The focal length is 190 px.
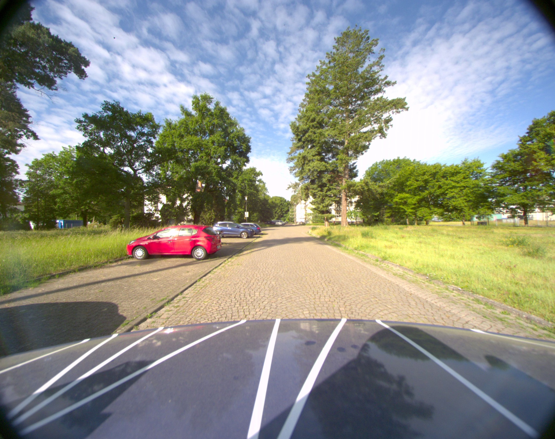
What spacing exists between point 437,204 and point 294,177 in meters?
28.6

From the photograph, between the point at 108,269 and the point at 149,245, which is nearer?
the point at 108,269

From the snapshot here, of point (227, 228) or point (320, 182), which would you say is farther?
point (320, 182)

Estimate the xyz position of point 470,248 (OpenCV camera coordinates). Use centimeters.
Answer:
(970, 138, 987)

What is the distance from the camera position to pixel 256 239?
1896 cm

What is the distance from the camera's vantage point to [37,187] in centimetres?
3536

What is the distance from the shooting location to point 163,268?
7426mm

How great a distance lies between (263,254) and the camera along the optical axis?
1005 centimetres

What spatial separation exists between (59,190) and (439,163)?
6592 centimetres

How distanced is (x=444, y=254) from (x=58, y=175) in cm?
5226

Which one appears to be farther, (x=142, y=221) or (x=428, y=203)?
(x=142, y=221)

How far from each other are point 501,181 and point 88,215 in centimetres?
6808

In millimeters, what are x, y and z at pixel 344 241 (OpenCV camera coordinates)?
(4566, 1385, 13414)

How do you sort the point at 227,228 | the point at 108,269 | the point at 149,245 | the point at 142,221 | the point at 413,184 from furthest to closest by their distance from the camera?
the point at 142,221 > the point at 413,184 > the point at 227,228 > the point at 149,245 > the point at 108,269

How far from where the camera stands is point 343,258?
8.57 m

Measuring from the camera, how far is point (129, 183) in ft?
79.1

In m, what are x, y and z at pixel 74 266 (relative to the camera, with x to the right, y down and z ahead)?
(-7.07, 1.55, 6.76)

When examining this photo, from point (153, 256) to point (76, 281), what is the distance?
2.50 metres

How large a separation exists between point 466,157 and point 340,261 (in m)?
34.5

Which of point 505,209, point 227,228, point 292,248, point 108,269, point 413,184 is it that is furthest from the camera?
point 413,184

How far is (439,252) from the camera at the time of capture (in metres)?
9.01

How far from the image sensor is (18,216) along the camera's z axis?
31481 millimetres

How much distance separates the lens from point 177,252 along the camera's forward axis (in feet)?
26.7
